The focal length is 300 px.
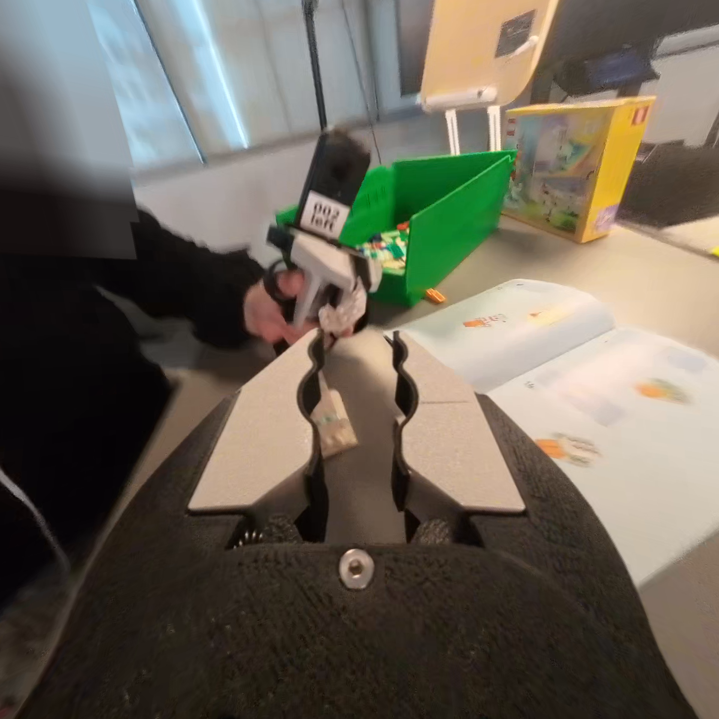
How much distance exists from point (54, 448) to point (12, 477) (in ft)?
0.10

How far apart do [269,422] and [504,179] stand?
1.623 feet

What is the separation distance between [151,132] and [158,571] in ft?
11.34

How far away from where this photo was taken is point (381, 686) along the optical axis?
0.04 meters

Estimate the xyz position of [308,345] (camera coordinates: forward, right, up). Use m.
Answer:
(0.119, -0.020, 0.005)

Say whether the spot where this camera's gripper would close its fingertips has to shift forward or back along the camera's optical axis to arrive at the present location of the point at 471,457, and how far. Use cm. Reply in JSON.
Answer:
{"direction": "back", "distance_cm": 8.0}

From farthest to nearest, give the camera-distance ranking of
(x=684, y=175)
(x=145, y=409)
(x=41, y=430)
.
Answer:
(x=684, y=175) > (x=145, y=409) > (x=41, y=430)

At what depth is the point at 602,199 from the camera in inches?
14.44

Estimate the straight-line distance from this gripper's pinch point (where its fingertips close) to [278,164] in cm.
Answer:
308.1

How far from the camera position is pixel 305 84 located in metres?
2.33

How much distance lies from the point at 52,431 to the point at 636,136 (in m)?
0.65

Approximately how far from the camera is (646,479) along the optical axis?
0.17m

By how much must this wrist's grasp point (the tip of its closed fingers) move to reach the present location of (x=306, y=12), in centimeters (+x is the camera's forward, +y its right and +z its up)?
(62.2, -13.7, 87.8)

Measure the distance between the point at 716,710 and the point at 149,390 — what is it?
17.57 inches

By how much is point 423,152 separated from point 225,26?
1.68 m

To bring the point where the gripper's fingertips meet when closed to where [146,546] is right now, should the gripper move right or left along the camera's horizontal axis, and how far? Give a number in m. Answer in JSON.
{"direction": "left", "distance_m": 0.040}

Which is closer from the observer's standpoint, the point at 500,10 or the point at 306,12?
the point at 500,10

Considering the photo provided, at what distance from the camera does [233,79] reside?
2279mm

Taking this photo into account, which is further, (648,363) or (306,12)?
(306,12)

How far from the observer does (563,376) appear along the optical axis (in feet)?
0.75

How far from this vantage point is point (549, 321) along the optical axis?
0.26 metres

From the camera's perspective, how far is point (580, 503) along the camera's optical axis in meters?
0.06

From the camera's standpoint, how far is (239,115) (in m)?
2.42

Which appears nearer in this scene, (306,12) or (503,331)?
(503,331)

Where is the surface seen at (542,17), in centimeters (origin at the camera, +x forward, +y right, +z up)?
(41.2, 25.0, 46.6)

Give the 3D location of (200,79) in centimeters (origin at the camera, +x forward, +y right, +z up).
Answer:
(226.7, -119.2, 210.4)

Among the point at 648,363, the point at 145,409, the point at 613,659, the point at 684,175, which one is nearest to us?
the point at 613,659
